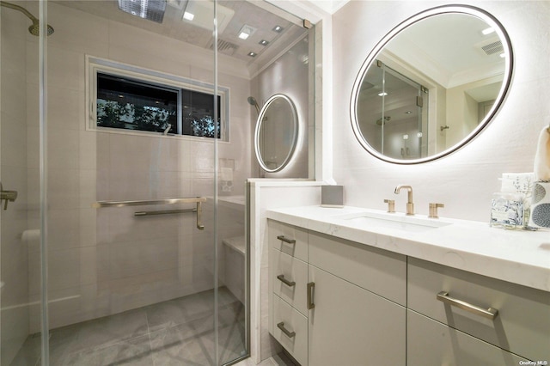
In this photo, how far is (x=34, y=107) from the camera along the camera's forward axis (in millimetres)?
1200

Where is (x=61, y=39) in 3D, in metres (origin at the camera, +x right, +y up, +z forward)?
(-1.22, 0.82, 1.29)

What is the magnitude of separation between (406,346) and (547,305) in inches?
14.9

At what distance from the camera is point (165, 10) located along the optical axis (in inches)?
57.6

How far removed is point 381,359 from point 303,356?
47cm

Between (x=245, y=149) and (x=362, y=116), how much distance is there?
2.71ft

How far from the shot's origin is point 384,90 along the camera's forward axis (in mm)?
1420

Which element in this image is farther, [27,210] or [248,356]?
[248,356]

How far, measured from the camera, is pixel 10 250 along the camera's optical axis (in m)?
1.08

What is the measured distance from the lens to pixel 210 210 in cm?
151

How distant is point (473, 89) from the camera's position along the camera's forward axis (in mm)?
1055

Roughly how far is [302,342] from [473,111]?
1.36 metres

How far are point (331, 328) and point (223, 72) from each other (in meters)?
1.60

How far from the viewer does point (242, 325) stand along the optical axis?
1.46 m

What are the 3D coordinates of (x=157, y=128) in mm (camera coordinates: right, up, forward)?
(-783, 364, 1503)

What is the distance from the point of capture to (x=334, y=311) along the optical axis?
0.94 m

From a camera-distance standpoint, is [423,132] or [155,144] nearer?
[423,132]

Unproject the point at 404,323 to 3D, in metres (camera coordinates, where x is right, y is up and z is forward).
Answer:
(0.40, -0.44, 0.70)

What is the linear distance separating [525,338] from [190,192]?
155cm

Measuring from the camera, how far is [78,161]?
4.37ft

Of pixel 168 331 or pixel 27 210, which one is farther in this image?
pixel 168 331
